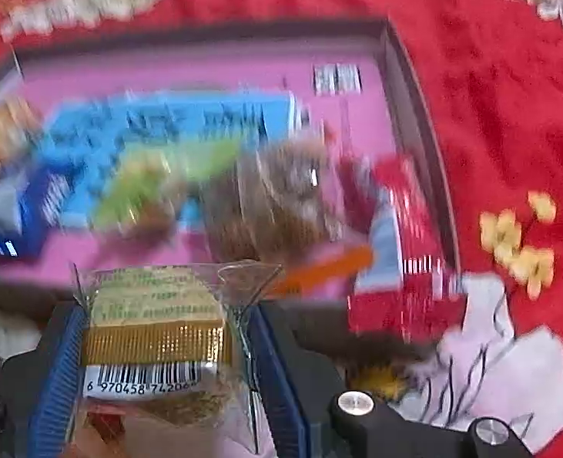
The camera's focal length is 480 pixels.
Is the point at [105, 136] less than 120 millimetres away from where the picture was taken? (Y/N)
N.

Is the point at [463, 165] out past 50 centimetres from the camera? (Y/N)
N.

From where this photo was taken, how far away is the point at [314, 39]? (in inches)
12.3 inches.

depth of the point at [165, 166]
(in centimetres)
20.0 centimetres.

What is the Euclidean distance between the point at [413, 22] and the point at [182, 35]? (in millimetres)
183 millimetres.

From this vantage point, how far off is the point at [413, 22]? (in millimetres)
342 millimetres.

